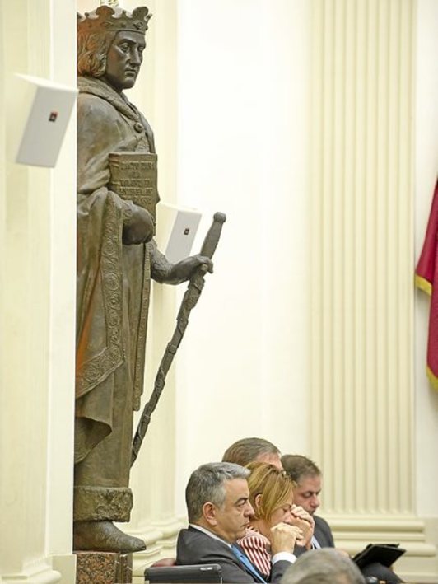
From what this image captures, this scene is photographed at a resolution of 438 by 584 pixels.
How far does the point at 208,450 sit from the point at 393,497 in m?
1.48

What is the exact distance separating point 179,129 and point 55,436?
274 inches

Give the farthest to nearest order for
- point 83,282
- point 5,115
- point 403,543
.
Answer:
point 403,543, point 83,282, point 5,115

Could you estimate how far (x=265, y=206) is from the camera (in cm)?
2053

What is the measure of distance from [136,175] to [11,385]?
2.03 m

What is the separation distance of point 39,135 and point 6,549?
5.38 ft

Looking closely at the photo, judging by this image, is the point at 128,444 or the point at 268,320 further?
the point at 268,320

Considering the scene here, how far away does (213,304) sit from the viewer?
19829 mm

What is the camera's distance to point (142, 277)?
518 inches

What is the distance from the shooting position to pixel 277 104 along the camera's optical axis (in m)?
20.6

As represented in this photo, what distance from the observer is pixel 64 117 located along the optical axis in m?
10.4

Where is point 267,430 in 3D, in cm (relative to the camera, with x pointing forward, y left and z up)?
(2032, -35, -100)

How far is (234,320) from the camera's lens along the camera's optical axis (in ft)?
65.9

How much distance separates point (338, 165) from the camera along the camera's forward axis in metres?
20.4

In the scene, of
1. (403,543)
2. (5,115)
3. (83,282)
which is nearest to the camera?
(5,115)

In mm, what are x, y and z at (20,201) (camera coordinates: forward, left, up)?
(10919, 774, 353)

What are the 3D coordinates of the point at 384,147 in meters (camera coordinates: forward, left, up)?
(20.27, -1.19, 1.05)

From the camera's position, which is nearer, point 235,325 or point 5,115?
point 5,115

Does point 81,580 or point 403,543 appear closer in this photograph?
point 81,580

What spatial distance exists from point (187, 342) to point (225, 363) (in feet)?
2.71

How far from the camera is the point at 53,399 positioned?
11.6 meters

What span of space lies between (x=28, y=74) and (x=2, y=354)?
44.2 inches

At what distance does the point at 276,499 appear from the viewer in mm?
13296
